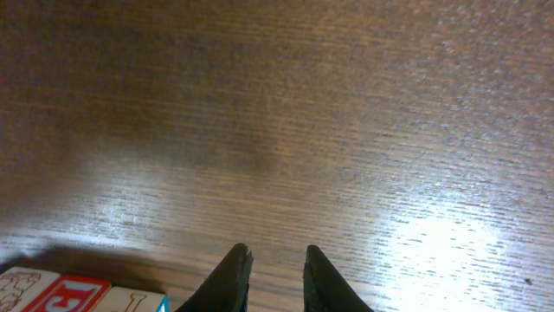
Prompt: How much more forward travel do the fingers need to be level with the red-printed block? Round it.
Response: 3 centimetres.

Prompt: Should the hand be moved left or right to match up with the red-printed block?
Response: Left.

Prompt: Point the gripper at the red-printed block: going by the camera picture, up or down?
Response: Down.

